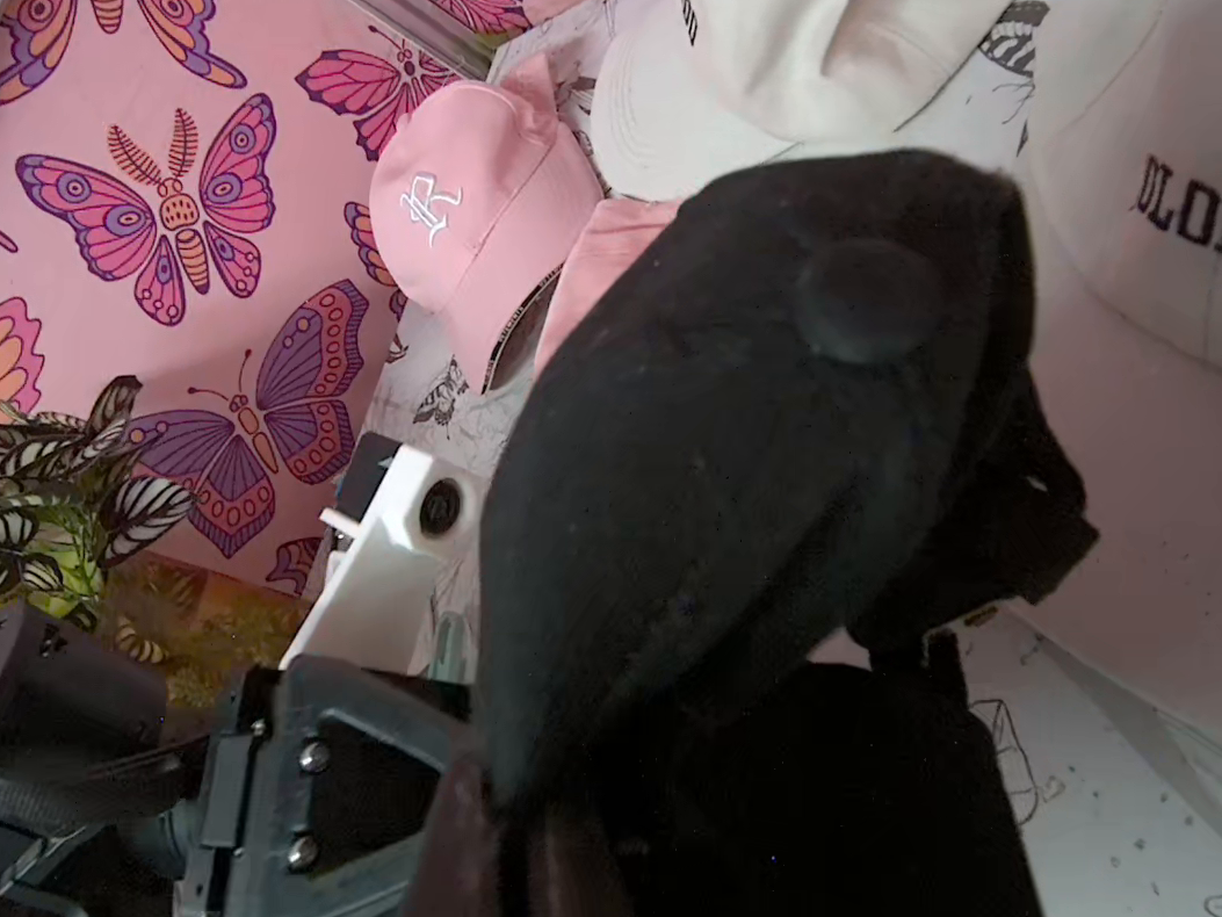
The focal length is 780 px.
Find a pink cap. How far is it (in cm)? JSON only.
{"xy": [485, 181], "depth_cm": 51.5}
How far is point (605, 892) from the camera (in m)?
0.068
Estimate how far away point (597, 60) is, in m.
0.571
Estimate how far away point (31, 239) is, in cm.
64.0
